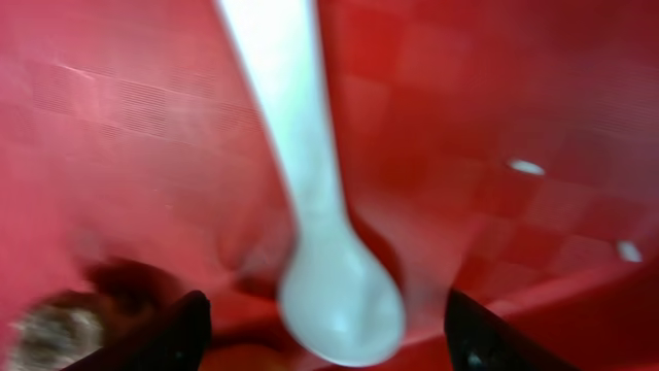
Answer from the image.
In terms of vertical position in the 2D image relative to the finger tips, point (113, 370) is further down.
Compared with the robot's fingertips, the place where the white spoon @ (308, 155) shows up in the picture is higher.
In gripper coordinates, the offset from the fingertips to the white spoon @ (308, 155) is 0.2 inches to the left, 1.8 inches up and 0.1 inches forward.
